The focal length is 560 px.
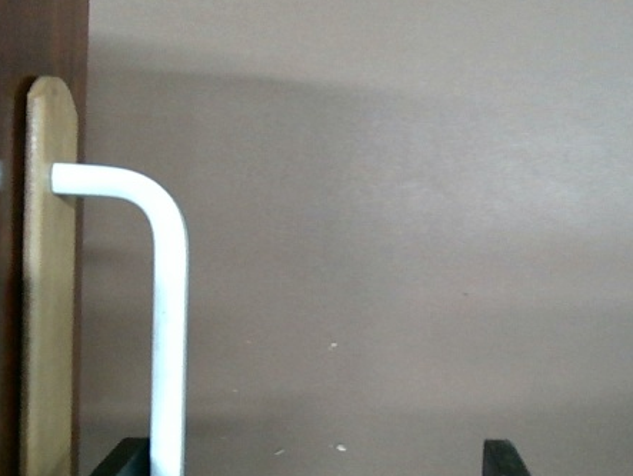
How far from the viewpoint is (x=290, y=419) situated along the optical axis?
0.945 ft

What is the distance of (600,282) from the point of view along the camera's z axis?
30.1 centimetres

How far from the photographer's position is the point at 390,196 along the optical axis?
294 mm

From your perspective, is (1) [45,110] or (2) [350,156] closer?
(1) [45,110]

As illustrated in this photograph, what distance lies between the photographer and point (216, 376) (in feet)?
0.94

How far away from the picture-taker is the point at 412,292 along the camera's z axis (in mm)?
294

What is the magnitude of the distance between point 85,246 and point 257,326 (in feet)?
0.31

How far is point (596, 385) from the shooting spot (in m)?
0.30

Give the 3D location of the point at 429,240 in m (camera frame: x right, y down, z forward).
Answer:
(0.061, 0.002, 0.295)

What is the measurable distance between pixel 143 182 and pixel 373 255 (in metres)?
0.17

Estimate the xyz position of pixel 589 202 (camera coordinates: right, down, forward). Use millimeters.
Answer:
(153, -20, 302)

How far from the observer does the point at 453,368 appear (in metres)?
0.29

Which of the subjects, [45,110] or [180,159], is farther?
[180,159]

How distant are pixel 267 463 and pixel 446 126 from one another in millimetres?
202

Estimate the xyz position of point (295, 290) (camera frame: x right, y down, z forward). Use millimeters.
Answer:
(-11, 28, 289)

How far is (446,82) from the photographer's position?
0.974 ft

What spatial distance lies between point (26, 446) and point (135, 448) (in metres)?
0.03

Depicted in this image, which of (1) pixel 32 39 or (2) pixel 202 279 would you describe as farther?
(2) pixel 202 279

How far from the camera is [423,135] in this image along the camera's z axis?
0.969ft

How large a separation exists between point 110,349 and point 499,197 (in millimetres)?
218

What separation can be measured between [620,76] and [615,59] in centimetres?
1.0
